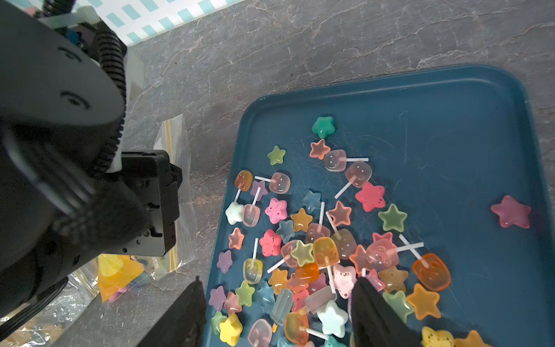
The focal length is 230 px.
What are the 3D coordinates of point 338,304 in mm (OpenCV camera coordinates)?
(52, 105, 201)

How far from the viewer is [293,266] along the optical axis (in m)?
0.226

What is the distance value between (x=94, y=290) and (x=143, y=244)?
0.275 m

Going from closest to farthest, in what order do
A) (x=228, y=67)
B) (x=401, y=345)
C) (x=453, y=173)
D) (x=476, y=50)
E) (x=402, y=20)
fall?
(x=401, y=345) → (x=453, y=173) → (x=476, y=50) → (x=402, y=20) → (x=228, y=67)

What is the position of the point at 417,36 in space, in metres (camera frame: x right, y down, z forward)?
(0.153, -0.140, 0.250)

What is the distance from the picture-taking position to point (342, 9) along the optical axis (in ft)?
1.003

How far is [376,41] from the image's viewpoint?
26.9cm

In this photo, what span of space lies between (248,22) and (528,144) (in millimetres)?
381

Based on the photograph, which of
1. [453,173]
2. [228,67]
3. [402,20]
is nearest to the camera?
[453,173]

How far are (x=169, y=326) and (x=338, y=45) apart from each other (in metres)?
0.314

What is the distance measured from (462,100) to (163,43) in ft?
1.722

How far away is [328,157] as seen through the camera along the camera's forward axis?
24.4 centimetres

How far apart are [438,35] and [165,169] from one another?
293 mm

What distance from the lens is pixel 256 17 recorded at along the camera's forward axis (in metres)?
0.376

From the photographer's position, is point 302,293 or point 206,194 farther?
point 206,194

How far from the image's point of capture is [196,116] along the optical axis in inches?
14.37

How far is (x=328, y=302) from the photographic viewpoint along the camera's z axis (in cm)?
19.8

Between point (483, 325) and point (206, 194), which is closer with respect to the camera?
point (483, 325)

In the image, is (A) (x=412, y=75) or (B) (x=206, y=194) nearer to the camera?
(A) (x=412, y=75)

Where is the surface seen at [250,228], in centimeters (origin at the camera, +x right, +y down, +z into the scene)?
(-3.1, 5.8, 26.2)

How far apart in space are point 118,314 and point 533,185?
45.7 cm

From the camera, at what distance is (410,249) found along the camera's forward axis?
19.0 cm

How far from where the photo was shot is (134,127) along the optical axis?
430 millimetres
